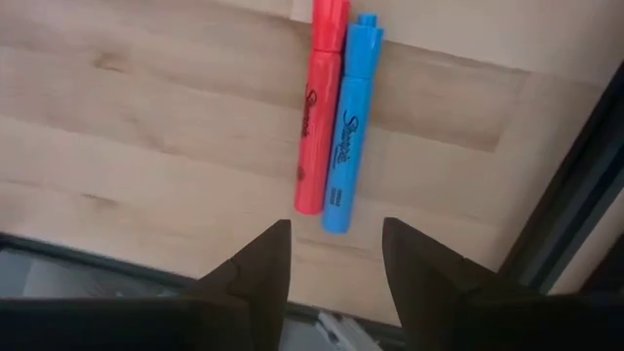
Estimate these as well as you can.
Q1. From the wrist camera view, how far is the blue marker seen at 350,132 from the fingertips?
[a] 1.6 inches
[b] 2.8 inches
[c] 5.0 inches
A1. [b]

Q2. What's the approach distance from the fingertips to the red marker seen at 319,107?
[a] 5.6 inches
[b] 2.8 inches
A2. [b]

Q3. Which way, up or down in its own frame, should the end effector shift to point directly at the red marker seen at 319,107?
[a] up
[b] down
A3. [a]

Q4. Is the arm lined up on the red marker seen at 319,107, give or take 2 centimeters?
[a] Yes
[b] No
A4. [b]

